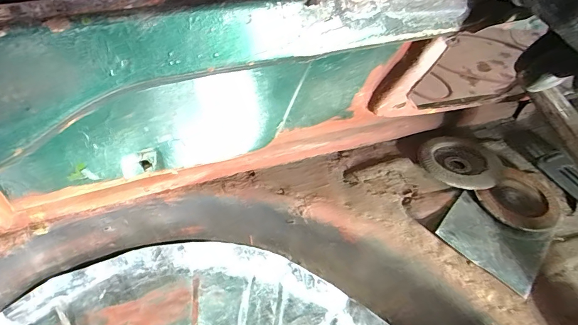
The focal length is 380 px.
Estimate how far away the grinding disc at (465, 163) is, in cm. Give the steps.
Opposite edges: (417, 152), (501, 173)
True size ≈ 9.9 cm
Size in the image = √((501 - 417)² + (173 - 152)²) = 87 px
Distance = focal length · true size / size in the image = 380 · 9.9 / 87 = 43.2 cm
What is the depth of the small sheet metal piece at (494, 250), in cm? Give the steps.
Opposite edges: (450, 207), (540, 268)
True size ≈ 10.7 cm
Size in the image = √((540 - 450)² + (268 - 207)²) = 109 px
Distance = focal length · true size / size in the image = 380 · 10.7 / 109 = 37.3 cm
